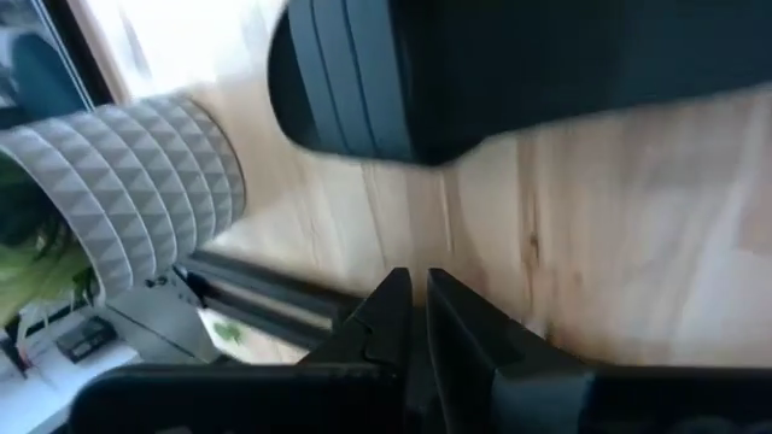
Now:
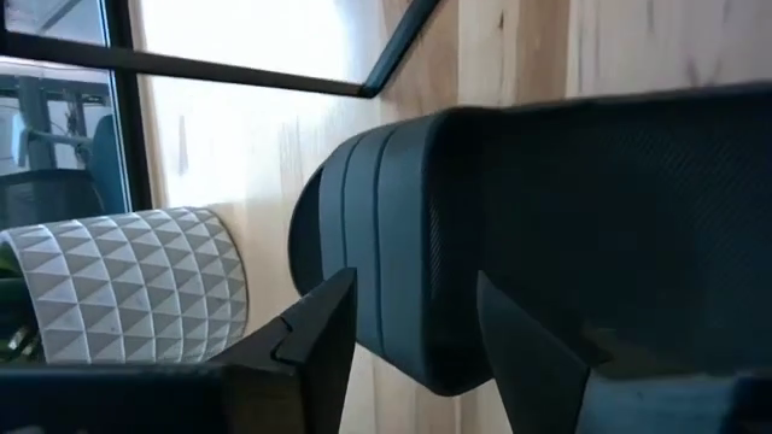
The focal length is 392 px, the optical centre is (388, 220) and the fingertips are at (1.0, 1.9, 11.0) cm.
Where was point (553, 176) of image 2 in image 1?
out of view
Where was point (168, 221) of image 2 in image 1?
[158, 119]
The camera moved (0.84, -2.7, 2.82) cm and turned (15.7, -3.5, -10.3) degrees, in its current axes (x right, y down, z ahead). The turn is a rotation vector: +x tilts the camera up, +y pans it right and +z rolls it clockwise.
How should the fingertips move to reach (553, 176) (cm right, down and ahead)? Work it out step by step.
Match in image 1: out of view, so can't triangulate
Depth ≈ 12.4 cm
Right of the camera = (x - centre x) × depth / focal length = (553 - 388) × 12.4 / 392 = 5.2 cm
Down from the camera = (y - centre y) × depth / focal length = (176 - 220) × 12.4 / 392 = -1.4 cm
From the fingertips = (right, down, depth) - fingertips = (5.2, -1.4, 12.4) - (1.0, 1.9, 11.0) = (4.2, -3.3, 1.4) cm
Between the fingers? no
